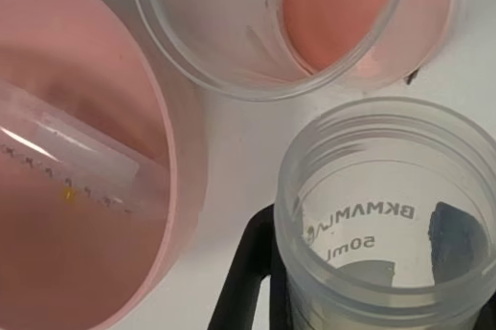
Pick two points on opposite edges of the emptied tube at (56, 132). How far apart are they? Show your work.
Physical span ≈ 2.8 cm
Edges: (37, 168), (67, 114)
Apparent span = sqrt((67 - 37)^2 + (168 - 114)^2) = 62 px
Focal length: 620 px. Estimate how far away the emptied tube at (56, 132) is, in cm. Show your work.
Distance from the camera = focal length * physical span / apparent span = 620 * 2.8 / 62 = 28.0 cm
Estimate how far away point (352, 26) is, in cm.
25.9
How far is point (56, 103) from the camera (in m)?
0.297
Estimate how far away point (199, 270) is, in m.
0.320
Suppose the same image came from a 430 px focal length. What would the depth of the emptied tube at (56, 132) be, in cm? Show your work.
Distance from the camera = focal length * physical span / apparent span = 430 * 2.8 / 62 = 19.4 cm
